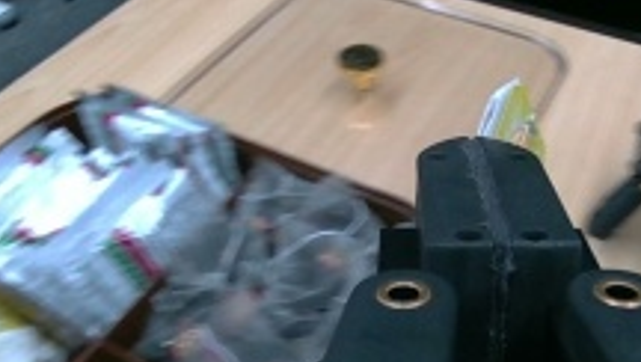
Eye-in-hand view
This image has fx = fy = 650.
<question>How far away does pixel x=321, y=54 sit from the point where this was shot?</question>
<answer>Approximately 20.2 inches.</answer>
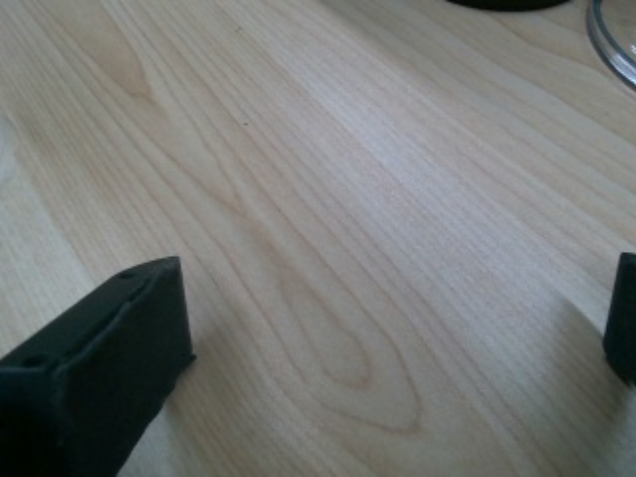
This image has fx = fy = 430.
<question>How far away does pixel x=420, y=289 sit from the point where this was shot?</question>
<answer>Approximately 3.9 inches.</answer>
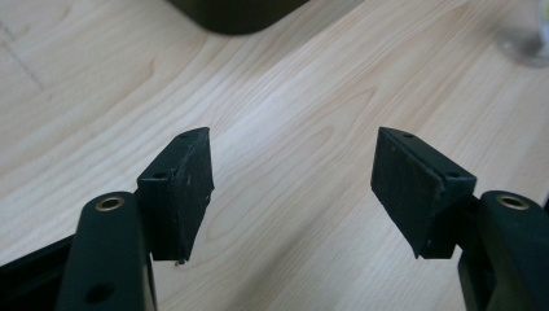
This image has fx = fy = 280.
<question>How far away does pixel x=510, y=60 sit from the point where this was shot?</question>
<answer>Approximately 8.9 inches.</answer>
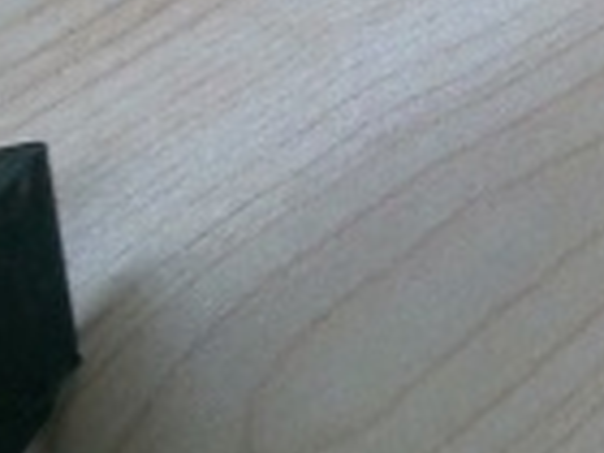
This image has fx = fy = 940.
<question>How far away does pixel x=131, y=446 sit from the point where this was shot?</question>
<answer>Approximately 3.9 inches.</answer>
